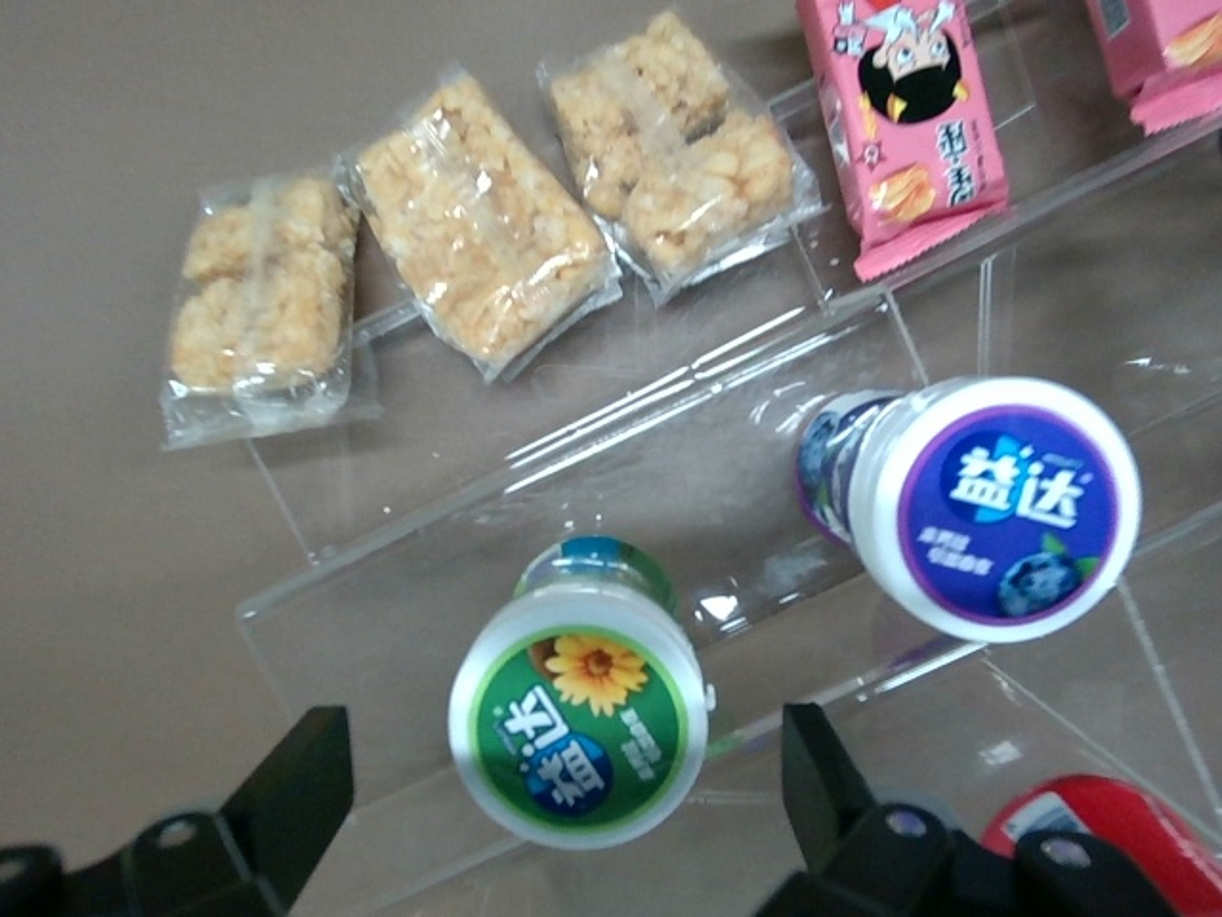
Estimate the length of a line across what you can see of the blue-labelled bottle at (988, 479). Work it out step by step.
Physical span ≈ 5.3 cm
Edges: (988, 379), (988, 640)
Span in the image = 640 - 379 = 261 px
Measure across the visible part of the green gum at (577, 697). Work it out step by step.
Physical span ≈ 5.5 cm
Edges: (448, 747), (695, 653)
Span in the image = √((695 - 448)² + (747 - 653)²) = 264 px
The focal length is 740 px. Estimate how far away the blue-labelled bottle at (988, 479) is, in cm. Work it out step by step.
Distance from the camera = focal length · physical span / span in the image = 740 · 5.3 / 261 = 15.0 cm
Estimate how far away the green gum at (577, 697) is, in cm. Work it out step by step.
Distance from the camera = focal length · physical span / span in the image = 740 · 5.5 / 264 = 15.4 cm
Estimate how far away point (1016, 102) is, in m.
0.301
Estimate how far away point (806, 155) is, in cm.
30.6
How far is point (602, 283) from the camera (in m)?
0.262
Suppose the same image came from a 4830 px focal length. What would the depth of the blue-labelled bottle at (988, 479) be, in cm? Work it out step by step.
Distance from the camera = focal length · physical span / span in the image = 4830 · 5.3 / 261 = 98.1 cm
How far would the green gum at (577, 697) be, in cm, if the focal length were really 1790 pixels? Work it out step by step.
Distance from the camera = focal length · physical span / span in the image = 1790 · 5.5 / 264 = 37.3 cm
